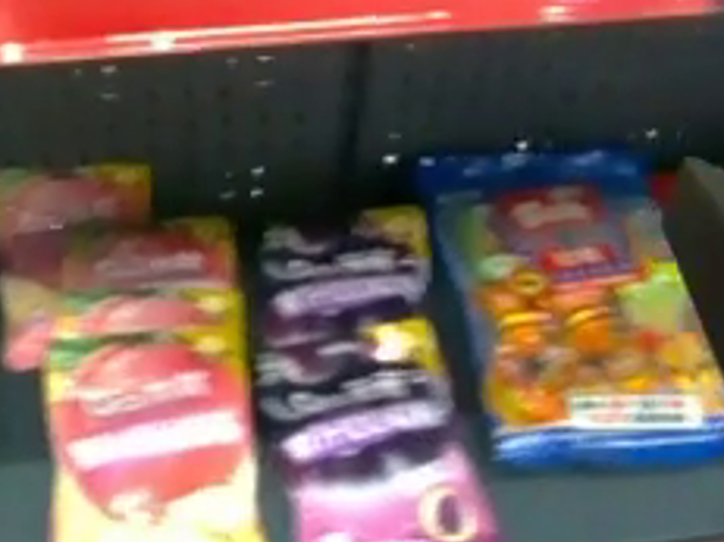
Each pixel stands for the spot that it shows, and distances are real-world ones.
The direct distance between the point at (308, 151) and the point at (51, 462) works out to twenty-six centimetres.
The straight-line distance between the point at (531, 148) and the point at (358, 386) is twenty-three centimetres.
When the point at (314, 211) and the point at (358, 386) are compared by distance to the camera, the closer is the point at (358, 386).
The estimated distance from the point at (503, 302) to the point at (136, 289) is twenty-two centimetres.
